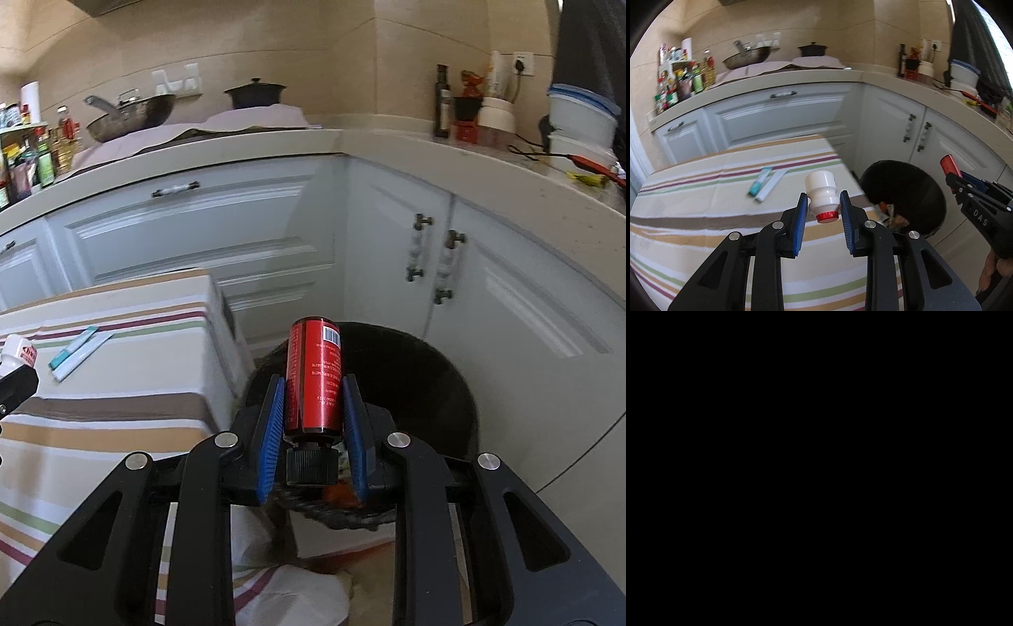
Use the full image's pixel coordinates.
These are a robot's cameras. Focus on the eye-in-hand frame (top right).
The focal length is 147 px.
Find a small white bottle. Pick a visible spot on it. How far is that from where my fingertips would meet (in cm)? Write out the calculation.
Where the fingertips would meet: at (823, 198), depth ~ 13.1 cm
Small white bottle: at (821, 192), depth ~ 10.9 cm
Ahead = object depth - fingertip depth = 10.9 - 13.1 = -2.2 cm
Right of the fingertips ~ -0.1 cm
Down from the fingertips ~ -1.0 cm
Distance = sqrt(ahead**2 + right**2 + down**2) = sqrt((-2.2)**2 + (-0.1)**2 + (-1.0)**2) = 2.4 cm
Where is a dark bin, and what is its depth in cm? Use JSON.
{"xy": [917, 187], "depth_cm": 41.7}
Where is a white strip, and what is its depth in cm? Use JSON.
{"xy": [771, 185], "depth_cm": 26.3}
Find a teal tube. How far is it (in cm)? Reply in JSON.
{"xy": [760, 179], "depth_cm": 27.3}
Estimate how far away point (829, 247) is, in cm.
17.8
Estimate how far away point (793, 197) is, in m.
0.249
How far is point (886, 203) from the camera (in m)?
0.496
